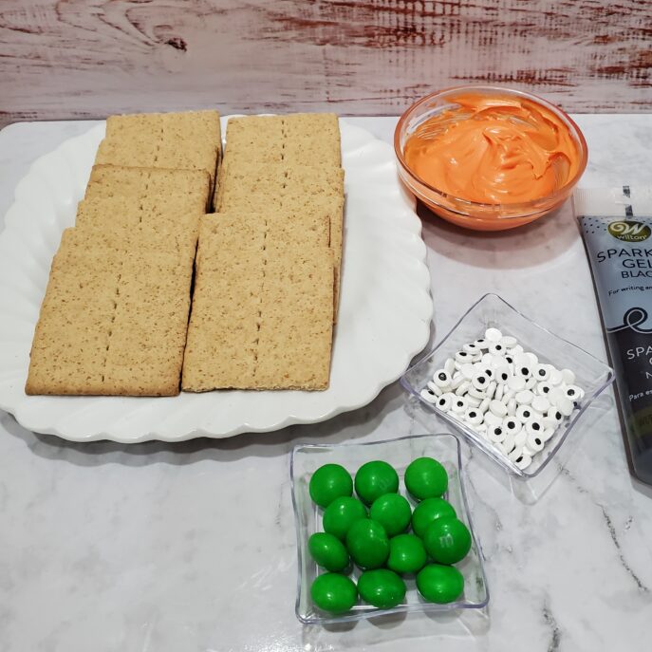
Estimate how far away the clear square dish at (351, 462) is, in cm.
25.3
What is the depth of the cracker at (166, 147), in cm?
36.3
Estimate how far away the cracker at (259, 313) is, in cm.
30.1
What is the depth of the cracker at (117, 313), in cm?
29.1
